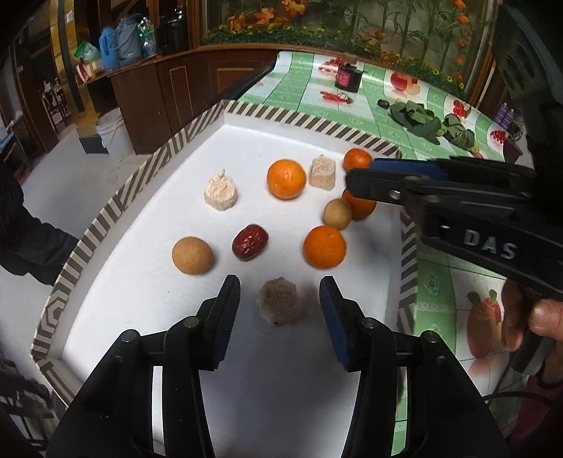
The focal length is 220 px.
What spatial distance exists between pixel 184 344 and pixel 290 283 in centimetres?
7.9

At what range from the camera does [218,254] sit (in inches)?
6.15

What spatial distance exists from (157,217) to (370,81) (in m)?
0.583

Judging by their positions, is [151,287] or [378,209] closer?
[151,287]

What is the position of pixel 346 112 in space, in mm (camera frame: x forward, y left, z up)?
(324, -117, 205)

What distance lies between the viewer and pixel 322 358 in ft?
0.397

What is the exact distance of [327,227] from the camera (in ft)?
0.497

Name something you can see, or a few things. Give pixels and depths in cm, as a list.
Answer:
- rough brown fruit [277,304]: 12.3 cm
- tray [133,190]: 14.9 cm

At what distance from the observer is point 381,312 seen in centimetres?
14.0

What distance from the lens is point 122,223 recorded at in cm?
14.7

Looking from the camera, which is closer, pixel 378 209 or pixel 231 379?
pixel 231 379

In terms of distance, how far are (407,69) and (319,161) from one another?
1309 millimetres

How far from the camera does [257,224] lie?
0.519 feet

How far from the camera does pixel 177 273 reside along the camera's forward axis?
14.3 cm

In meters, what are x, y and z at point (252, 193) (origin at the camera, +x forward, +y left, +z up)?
(0.193, 0.024, 0.034)

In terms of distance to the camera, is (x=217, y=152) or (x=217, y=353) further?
(x=217, y=152)

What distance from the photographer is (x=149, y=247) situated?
152 millimetres

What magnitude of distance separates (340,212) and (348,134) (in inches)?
4.57
